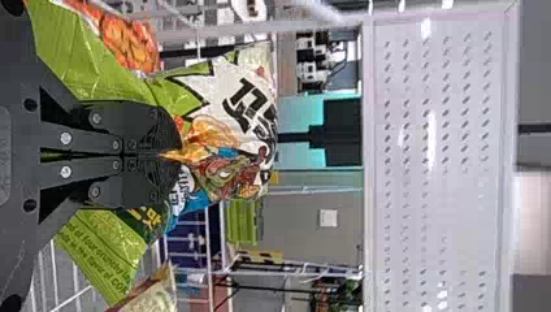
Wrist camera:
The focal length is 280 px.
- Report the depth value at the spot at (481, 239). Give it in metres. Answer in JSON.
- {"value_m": 0.382}
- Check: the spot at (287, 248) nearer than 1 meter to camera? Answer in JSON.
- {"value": false}
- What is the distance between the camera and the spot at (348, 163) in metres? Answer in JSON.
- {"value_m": 1.440}
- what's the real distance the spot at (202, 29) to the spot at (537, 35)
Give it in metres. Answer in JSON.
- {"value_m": 2.649}
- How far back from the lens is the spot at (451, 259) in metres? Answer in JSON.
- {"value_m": 0.390}
